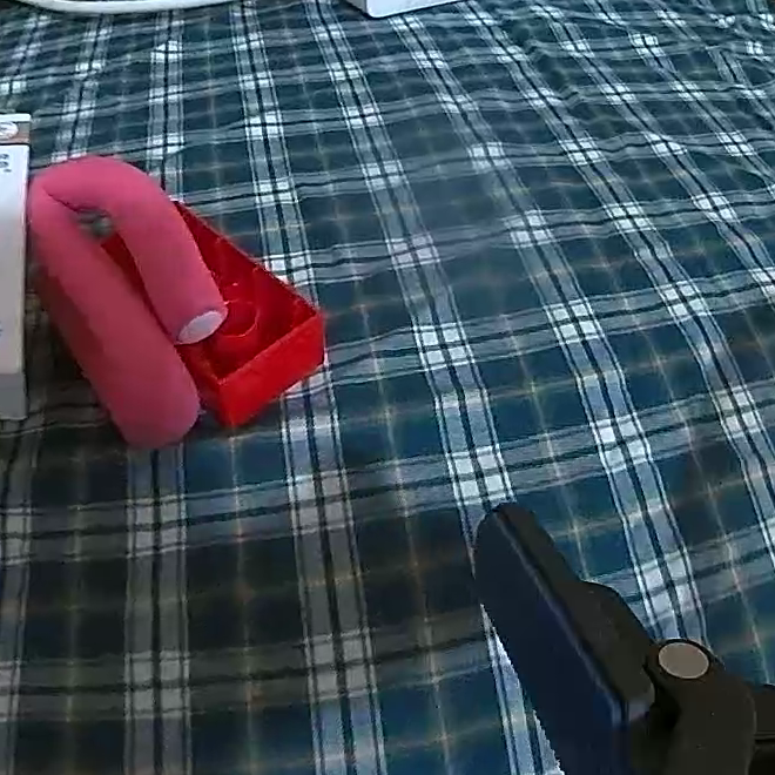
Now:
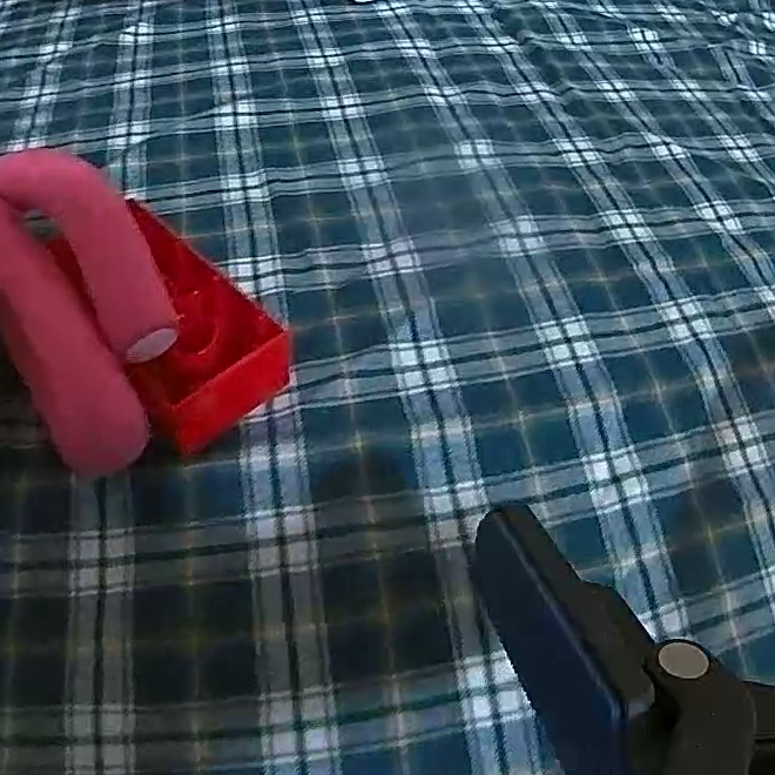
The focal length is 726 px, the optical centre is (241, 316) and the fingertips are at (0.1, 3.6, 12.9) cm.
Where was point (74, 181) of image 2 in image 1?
[125, 184]
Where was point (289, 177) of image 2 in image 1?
[316, 181]
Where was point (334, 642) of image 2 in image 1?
[369, 591]
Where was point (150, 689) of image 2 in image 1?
[204, 638]
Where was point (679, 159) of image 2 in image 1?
[677, 155]
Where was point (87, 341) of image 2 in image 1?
[141, 325]
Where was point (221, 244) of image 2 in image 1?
[256, 243]
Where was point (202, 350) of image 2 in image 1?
[245, 333]
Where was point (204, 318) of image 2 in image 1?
[245, 304]
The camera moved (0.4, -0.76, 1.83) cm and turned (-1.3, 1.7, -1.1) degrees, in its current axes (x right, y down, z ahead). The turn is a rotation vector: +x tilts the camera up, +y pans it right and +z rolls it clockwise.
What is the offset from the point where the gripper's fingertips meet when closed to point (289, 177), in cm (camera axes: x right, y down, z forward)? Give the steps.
In image 1: (316, 181)
Lens distortion: too large to triangulate
Depth by eye ~ 22.5 cm
Right of the camera = (x - centre x) * depth / focal length = (289 - 241) * 22.5 / 726 = 1.5 cm
Down from the camera = (y - centre y) * depth / focal length = (177 - 316) * 22.5 / 726 = -4.3 cm
Offset = (right, down, depth) - fingertips = (1.5, -4.3, 22.5) - (0.1, 3.6, 12.9) = (1.4, -7.9, 9.6) cm
Between the fingers? no
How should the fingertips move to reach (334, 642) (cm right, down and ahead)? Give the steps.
In image 1: (369, 591)
Lens distortion: too large to triangulate
Depth by eye ~ 13.1 cm
Right of the camera ~ 1.8 cm
Down from the camera ~ 6.4 cm
Offset = (right, down, depth) - fingertips = (1.8, 6.4, 13.1) - (0.1, 3.6, 12.9) = (1.7, 2.8, 0.2) cm
Between the fingers? no
